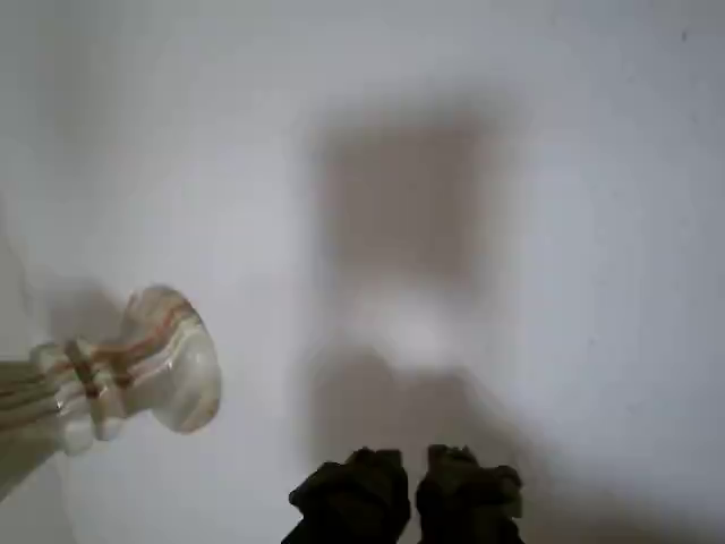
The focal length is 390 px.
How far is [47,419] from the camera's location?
0.127 m

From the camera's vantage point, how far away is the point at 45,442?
12.7 centimetres

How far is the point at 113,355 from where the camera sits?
149 mm

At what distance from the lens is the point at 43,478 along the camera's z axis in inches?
15.87
